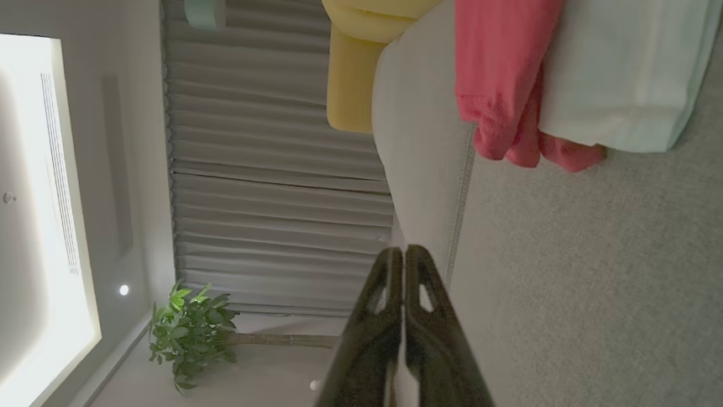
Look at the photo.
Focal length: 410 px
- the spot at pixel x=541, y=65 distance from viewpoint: 18 cm
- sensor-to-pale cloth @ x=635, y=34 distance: 15 cm
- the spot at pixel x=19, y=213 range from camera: 272 cm
